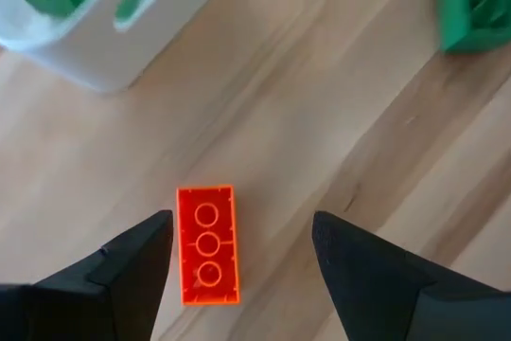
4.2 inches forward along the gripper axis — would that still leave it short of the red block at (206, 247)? No.
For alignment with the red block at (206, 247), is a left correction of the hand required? Yes.
